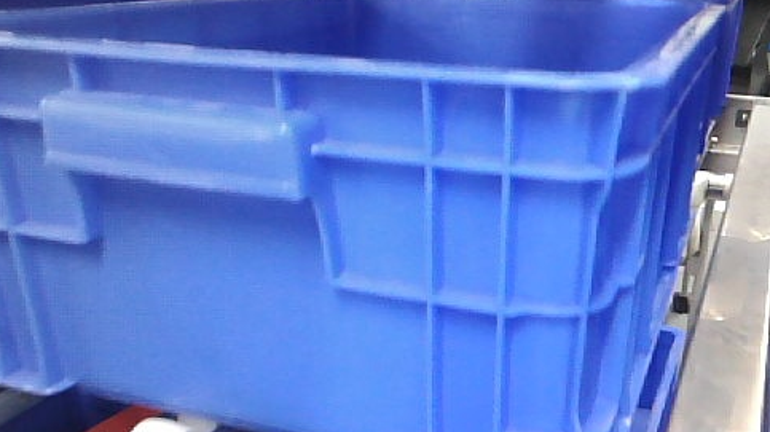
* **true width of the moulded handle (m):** 0.03
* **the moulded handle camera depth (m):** 0.27
